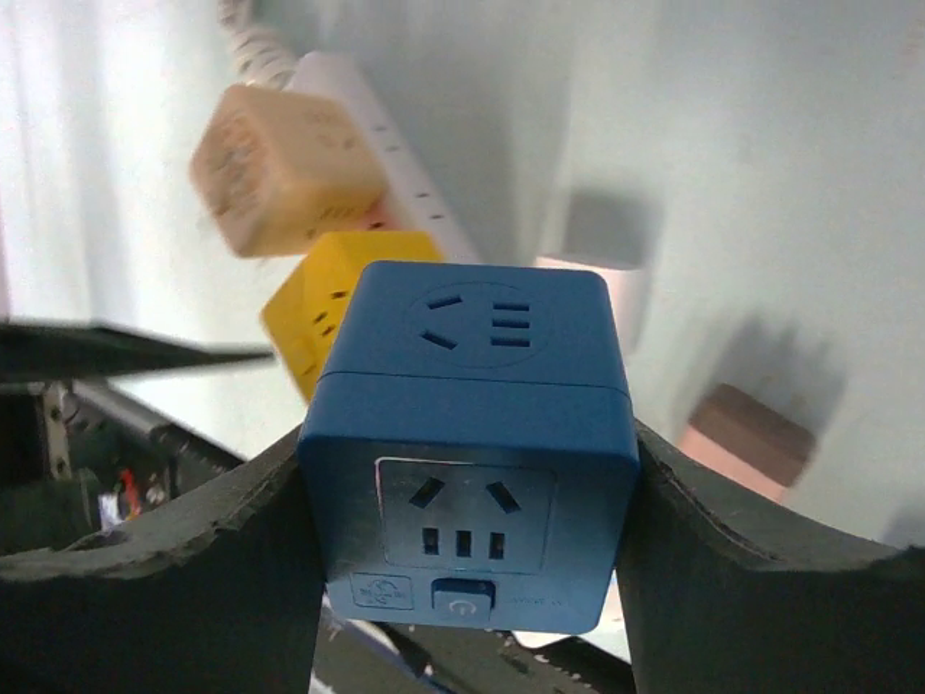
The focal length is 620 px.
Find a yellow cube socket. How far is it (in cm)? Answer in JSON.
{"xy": [302, 311], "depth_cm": 24.9}
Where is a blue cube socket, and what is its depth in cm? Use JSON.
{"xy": [469, 441], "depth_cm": 10.5}
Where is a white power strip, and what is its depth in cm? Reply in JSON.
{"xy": [328, 75], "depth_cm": 30.4}
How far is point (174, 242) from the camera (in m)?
0.46
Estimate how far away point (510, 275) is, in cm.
14.4
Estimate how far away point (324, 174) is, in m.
0.26
